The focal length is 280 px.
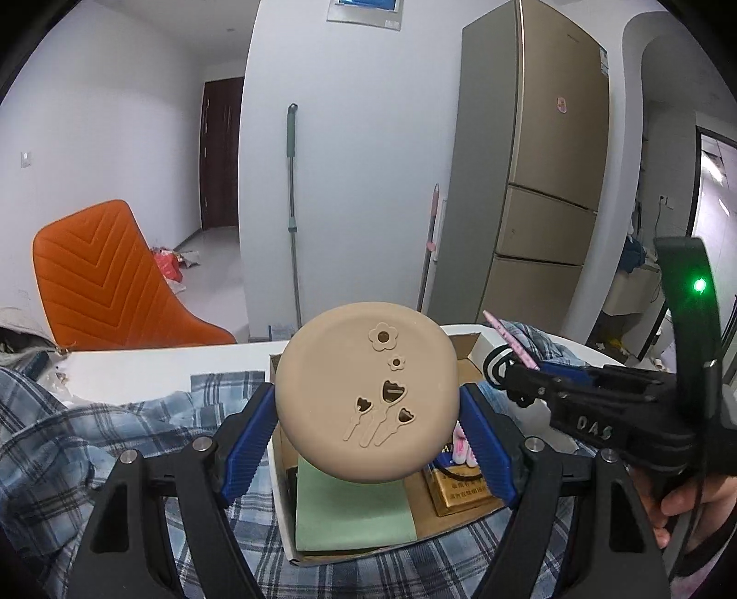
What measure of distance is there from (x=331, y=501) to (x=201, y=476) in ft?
0.400

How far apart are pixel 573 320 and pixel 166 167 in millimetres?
3722

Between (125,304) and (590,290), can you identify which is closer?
(125,304)

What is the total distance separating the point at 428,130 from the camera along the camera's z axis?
106.8cm

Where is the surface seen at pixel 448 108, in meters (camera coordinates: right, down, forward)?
(0.368, -0.927, 1.020)

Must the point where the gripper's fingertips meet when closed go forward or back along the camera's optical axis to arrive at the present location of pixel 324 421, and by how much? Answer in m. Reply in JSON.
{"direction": "back", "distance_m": 0.031}

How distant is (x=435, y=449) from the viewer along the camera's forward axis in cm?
9.8

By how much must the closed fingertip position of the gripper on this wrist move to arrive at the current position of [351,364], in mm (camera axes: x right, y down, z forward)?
(-7, -13, -16)

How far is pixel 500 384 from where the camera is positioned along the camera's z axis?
0.204 m

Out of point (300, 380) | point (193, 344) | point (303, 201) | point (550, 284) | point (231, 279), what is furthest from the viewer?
point (231, 279)

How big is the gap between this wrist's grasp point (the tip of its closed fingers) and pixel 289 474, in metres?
0.111

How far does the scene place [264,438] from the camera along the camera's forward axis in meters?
0.093

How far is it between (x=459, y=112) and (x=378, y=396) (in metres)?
1.361

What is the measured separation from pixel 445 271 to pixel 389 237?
1.012ft

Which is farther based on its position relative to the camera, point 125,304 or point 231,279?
point 231,279

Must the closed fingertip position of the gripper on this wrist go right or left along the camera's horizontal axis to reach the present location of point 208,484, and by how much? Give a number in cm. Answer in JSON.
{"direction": "left", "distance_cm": 4.1}

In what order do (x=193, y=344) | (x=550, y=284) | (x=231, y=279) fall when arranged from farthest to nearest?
(x=231, y=279), (x=550, y=284), (x=193, y=344)

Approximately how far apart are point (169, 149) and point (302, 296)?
8.392 ft

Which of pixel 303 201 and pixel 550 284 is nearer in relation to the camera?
pixel 550 284

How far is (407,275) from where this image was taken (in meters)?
1.419

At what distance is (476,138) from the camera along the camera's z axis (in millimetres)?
911

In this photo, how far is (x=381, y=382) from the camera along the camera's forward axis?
0.111m

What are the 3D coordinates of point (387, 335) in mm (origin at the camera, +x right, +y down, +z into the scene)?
(8, 11, 123)

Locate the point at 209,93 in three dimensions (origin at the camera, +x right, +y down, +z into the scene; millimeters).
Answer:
(-2094, -2860, 2448)

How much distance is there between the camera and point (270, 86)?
84.8 cm

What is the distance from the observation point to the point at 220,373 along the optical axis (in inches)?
10.70

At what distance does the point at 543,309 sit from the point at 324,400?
3.976 ft
